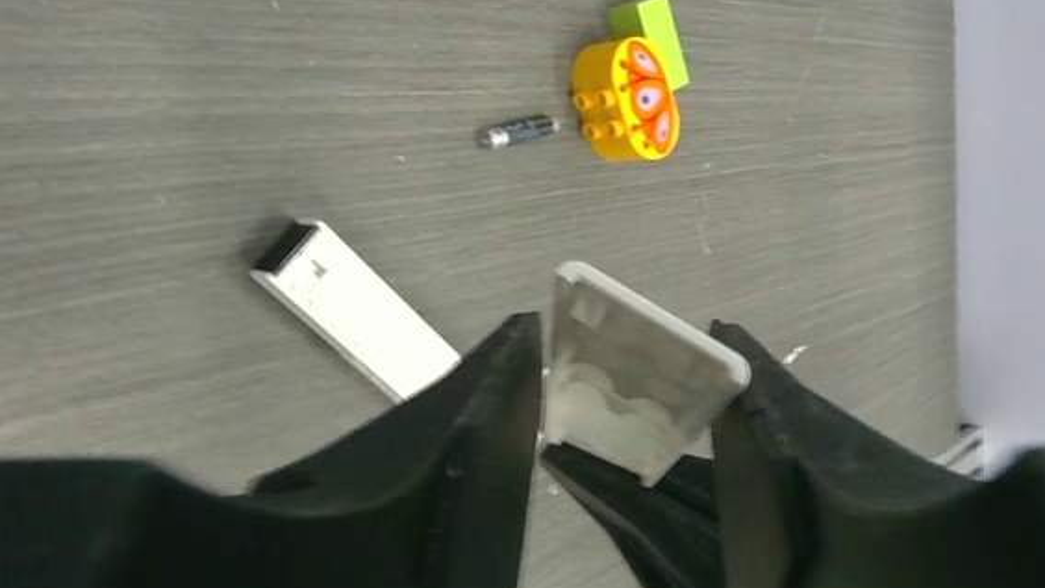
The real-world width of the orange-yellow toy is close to 1.9 inches.
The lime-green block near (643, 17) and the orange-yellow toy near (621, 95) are 1.9 inches apart.
